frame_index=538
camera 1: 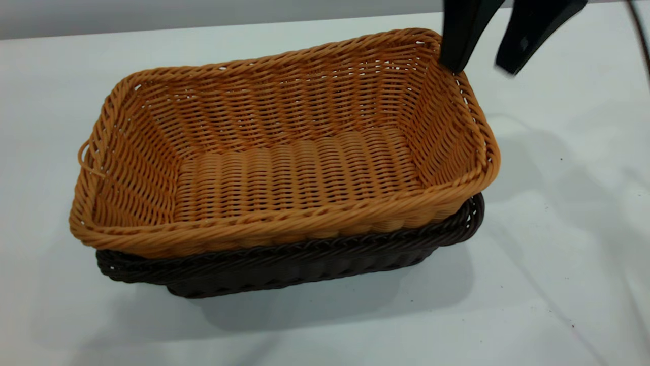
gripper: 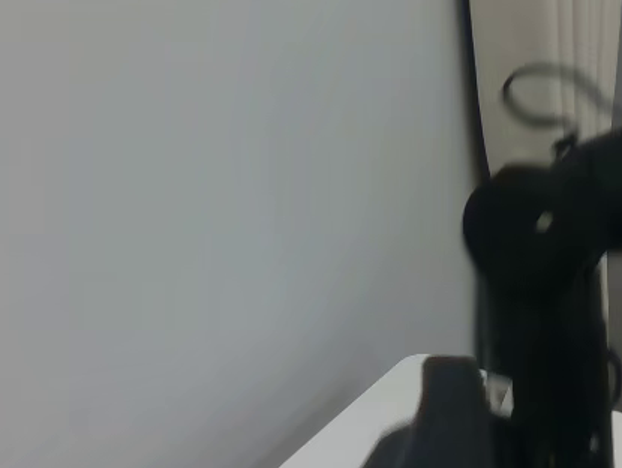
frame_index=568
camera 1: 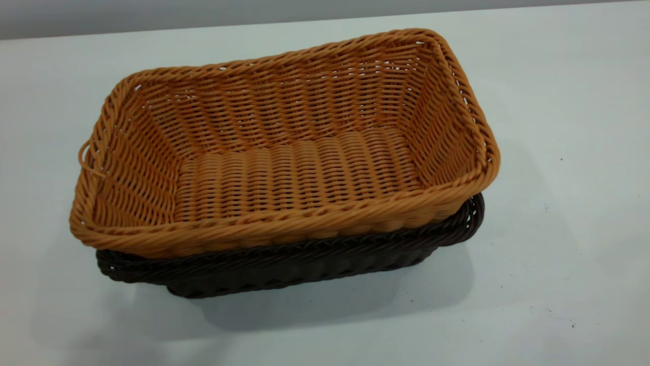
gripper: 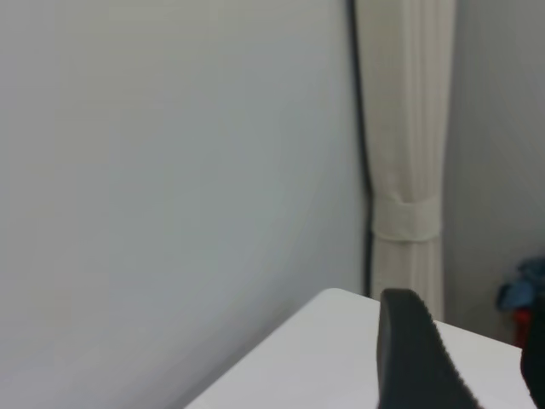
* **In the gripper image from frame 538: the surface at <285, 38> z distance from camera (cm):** 98.7
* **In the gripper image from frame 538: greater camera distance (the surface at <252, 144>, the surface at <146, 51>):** surface at <252, 144>
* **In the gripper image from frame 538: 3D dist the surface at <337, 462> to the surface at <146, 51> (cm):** 51.6
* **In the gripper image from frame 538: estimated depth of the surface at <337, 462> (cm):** 106.0
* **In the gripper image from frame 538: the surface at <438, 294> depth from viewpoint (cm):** 139.6
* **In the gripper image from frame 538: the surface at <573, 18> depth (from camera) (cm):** 123.8
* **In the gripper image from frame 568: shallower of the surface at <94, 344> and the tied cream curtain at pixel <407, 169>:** surface at <94, 344>
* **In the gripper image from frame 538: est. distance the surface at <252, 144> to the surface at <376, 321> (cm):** 38.7
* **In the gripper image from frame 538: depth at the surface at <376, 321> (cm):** 125.8
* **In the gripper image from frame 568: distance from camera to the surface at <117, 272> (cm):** 68.7
